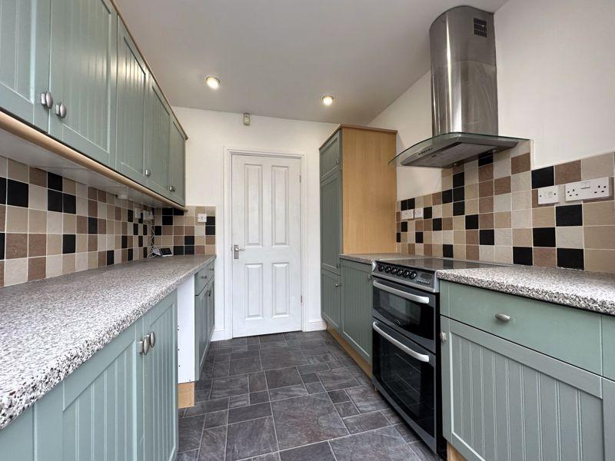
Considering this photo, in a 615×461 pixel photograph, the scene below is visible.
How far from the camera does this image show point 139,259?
2.30 metres

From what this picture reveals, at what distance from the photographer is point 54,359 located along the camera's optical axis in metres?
0.41

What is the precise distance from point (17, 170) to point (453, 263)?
2222mm

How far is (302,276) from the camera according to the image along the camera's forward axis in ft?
9.87

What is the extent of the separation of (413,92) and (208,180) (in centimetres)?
220

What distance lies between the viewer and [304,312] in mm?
2988

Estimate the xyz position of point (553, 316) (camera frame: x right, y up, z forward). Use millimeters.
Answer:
(768, -268, 809)

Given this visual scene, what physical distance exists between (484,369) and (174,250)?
270 cm

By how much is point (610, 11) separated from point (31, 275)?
2.80 m

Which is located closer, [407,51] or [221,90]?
[407,51]

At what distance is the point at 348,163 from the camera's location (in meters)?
2.44

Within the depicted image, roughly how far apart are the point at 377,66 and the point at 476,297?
1.92m

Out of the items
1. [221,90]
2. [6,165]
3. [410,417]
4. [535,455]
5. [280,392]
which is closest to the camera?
[535,455]

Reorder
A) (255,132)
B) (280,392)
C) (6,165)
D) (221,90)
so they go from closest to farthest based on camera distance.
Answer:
(6,165) < (280,392) < (221,90) < (255,132)

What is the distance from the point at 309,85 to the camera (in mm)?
2361

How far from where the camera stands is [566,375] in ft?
2.53

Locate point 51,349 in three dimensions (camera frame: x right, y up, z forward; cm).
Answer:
(-44, -20, 45)

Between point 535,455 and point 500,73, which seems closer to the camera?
point 535,455

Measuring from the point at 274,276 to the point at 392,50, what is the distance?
2.36 metres

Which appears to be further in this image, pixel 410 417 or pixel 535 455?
pixel 410 417

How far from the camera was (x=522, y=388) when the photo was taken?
0.89m

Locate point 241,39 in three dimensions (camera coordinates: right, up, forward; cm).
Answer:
(-46, 133, 181)

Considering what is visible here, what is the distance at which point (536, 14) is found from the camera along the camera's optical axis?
4.65 ft
